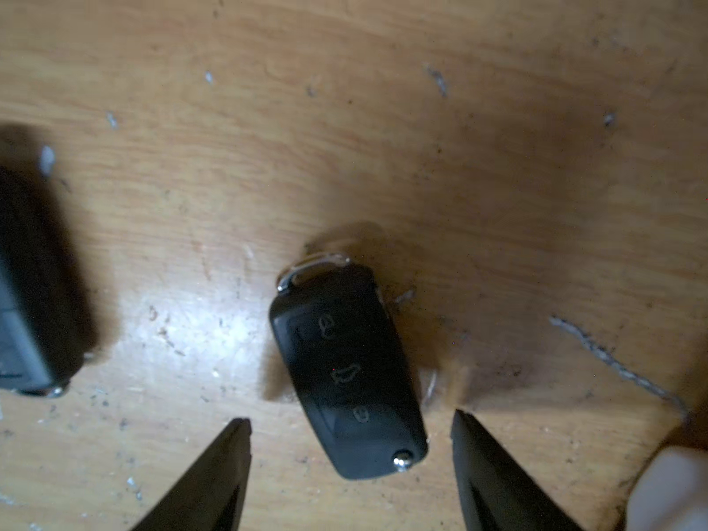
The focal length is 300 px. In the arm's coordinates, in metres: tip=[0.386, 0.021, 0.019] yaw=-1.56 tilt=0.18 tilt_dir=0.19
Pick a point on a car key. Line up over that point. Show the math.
Car key: at (346, 367)
Going straight down, the gripper lands at: (345, 432)
Error right in the image ≈ 0.000 m
Error up in the image ≈ 0.026 m
Image right, in the arm's axes = (cos(yaw), sin(yaw)) = (cos(-1.56), sin(-1.56)) = (0.011, -1.000)
Image up, in the arm's axes = (-sin(yaw), cos(yaw)) = (1.000, 0.011)
Move = error right × image right + error up × image up = 0.000 × (0.011, -1.000) + 0.026 × (1.000, 0.011) = (0.026, 0.000) m
Target = tip + move = (0.386, 0.021) + (0.026, 0.000) = (0.412, 0.021) m
Distance to move = √(0.026² + 0.000²) = 0.026 m
Lined up before the move (within 0.02 m)? 0.026 ≥ 0.02, so no
